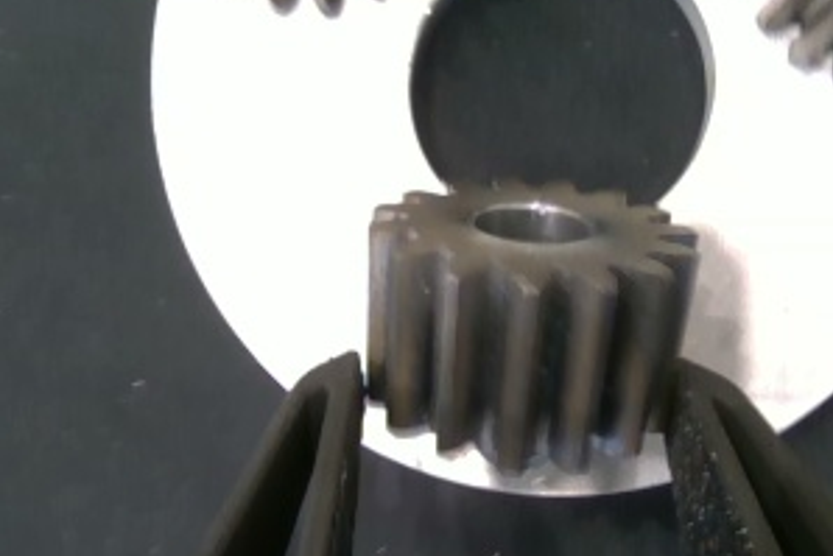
### How far is the small silver-grey metal spur gear seen at (532,278) from me, looking through this camera?
Options: 52 mm | 108 mm
108 mm

### How wide is the small silver-grey metal spur gear seen at (532,278), so I know how far to open the claw?
Options: 41 mm | 22 mm
41 mm

### Let me know the depth of the white disc.
Options: 103 mm | 149 mm
149 mm

